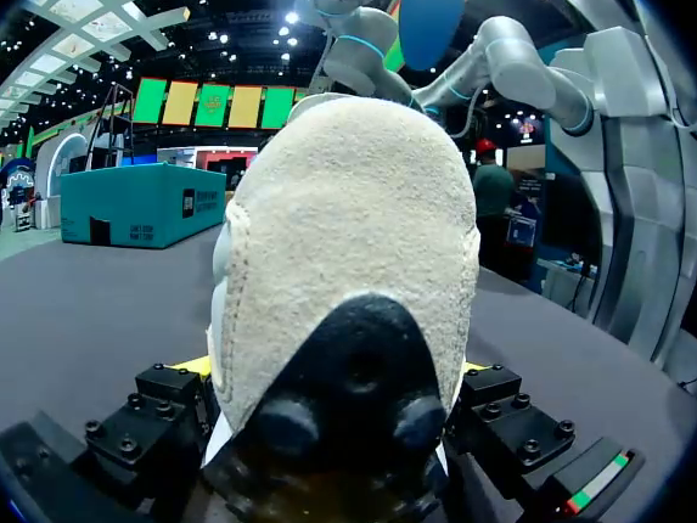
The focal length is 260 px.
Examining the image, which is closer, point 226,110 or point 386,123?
point 386,123

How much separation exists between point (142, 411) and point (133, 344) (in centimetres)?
11.6

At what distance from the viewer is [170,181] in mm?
336

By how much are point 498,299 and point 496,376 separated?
0.275 m

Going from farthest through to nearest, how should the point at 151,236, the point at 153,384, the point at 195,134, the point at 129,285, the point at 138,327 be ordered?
1. the point at 195,134
2. the point at 151,236
3. the point at 129,285
4. the point at 138,327
5. the point at 153,384

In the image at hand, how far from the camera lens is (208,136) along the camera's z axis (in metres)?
4.041

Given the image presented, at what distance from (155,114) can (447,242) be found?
6043 millimetres

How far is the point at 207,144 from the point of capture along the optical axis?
407.0 centimetres

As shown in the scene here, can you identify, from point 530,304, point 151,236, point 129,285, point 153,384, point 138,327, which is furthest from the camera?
point 151,236

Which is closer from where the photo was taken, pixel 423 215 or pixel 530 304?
pixel 423 215

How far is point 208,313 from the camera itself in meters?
0.188

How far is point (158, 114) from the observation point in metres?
3.551

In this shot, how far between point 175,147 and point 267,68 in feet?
7.850

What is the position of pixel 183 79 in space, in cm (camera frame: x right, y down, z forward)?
(-333.8, -375.4, 344.7)

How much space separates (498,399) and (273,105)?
5300 mm

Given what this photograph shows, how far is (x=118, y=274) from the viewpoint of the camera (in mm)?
217

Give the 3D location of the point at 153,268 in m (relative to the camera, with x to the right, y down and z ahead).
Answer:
(-0.245, 0.008, 0.258)

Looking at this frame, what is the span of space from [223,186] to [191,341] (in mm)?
603

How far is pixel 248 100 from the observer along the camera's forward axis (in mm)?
4013

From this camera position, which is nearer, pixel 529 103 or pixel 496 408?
pixel 496 408

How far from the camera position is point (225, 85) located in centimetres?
377.6

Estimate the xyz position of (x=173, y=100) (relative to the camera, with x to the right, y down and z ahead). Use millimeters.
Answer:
(-3533, -3319, 3563)

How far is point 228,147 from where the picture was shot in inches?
164.51
